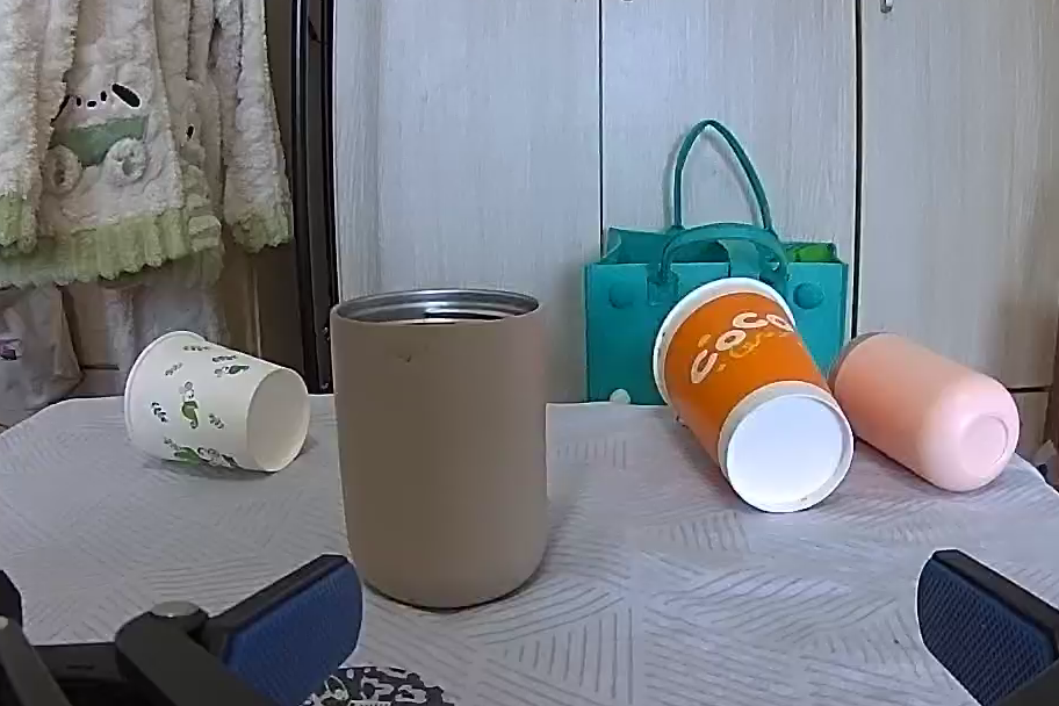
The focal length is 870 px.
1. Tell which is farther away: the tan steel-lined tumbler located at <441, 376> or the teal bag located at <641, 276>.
The teal bag
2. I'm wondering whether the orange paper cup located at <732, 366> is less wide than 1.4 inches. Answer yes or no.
No
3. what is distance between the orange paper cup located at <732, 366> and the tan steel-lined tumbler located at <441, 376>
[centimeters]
17.4 centimeters
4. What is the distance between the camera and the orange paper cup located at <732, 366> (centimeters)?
40.4 centimeters
